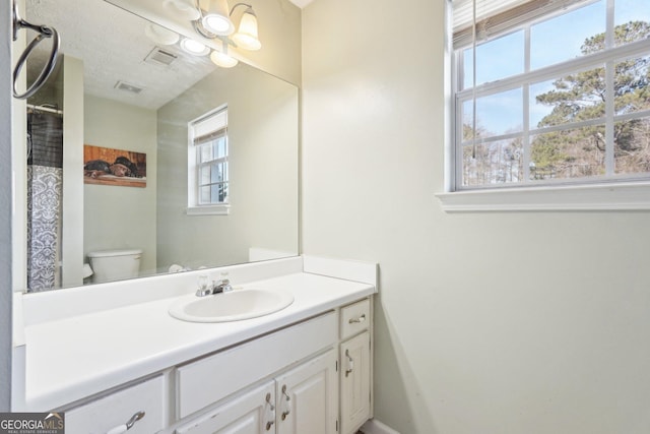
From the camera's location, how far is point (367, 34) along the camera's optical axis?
5.10 feet

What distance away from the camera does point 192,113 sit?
1502 mm

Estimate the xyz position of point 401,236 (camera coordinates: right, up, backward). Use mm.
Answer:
(373, -94, -1419)

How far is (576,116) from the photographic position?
1060mm

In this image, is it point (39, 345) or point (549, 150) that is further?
point (549, 150)

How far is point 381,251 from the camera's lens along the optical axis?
1.50 meters

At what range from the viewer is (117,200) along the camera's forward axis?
4.05 feet

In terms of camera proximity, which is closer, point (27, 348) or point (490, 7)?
point (27, 348)

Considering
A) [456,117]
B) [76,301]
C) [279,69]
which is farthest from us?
[279,69]

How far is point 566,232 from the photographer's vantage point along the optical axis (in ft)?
3.30

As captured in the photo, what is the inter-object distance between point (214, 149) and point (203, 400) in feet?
3.97

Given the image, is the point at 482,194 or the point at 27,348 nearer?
the point at 27,348

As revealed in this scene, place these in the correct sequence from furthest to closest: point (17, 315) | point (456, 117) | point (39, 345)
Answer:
point (456, 117) > point (39, 345) > point (17, 315)

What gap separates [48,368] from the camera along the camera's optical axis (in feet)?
2.29

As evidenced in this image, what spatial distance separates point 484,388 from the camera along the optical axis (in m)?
1.18

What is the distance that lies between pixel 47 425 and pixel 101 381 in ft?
0.35

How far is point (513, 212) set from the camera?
1.11m

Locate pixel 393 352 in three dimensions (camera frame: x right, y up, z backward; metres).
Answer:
(0.34, -0.67, -1.46)

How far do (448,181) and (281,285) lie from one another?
3.19ft

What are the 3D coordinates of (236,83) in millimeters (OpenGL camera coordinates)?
(-502, 751, -1646)

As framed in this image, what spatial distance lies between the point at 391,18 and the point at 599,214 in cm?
123

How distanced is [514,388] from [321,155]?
1.44 m

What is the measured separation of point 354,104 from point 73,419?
1608 millimetres
